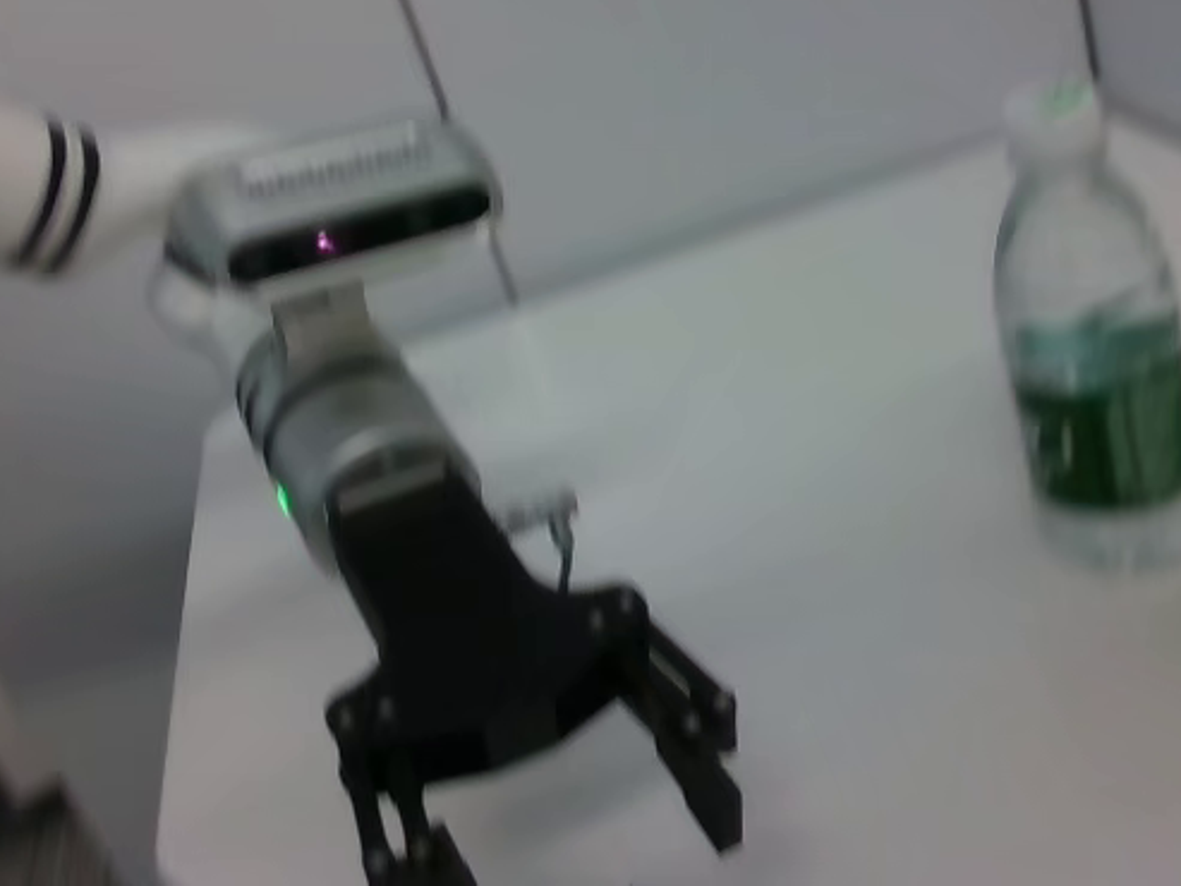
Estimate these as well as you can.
1. Does the bottle fit in 8 cm of space side to side? Write 1 for yes and 0 for no.
1
2. Tell me the distance from the viewpoint to the bottle. [cm] Just the number.
47.8
3. Can u tell how long the bottle is
[cm] Just the number.
17.5
